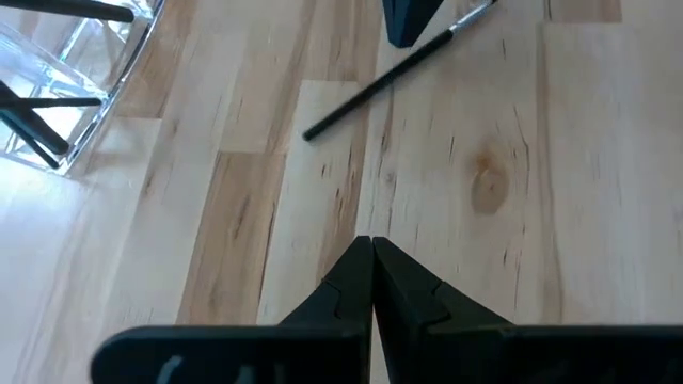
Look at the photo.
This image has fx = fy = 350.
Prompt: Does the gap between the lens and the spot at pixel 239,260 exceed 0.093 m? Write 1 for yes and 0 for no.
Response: 1

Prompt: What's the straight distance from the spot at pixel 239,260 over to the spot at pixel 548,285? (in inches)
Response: 6.0 in or so.

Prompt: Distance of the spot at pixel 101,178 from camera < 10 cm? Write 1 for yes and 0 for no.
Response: 0

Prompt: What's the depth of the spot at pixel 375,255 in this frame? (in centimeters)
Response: The spot at pixel 375,255 sits about 9.0 cm away.

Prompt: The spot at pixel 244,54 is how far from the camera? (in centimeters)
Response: The depth is 22.3 cm.

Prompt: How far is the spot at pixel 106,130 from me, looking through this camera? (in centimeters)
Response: The spot at pixel 106,130 sits about 22.3 cm away.

